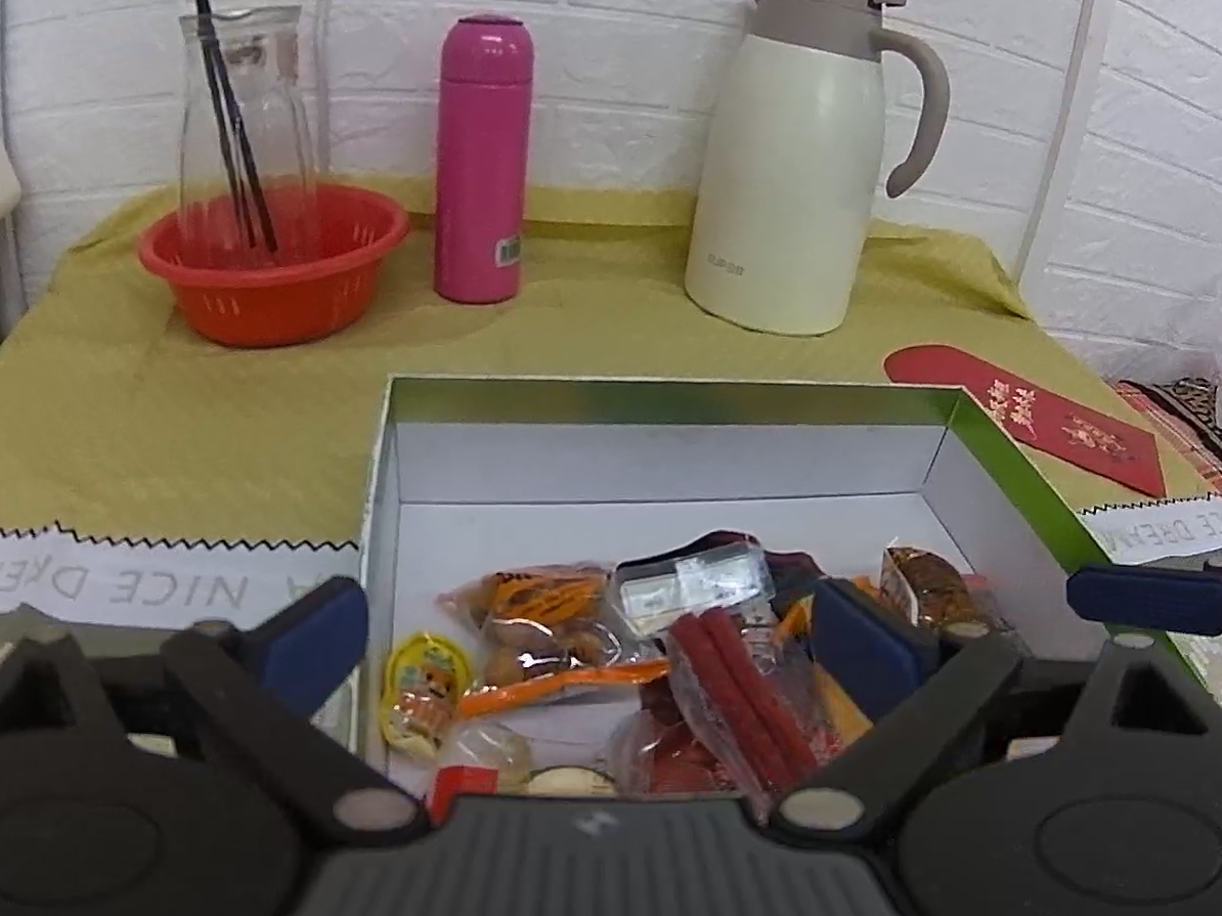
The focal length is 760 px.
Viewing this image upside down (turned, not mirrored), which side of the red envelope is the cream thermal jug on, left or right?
right
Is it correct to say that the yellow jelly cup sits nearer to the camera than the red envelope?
yes
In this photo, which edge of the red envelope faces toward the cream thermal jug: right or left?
left
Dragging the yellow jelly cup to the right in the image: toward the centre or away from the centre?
toward the centre
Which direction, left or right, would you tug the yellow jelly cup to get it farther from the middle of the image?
left
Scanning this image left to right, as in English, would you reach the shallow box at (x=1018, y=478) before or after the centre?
after
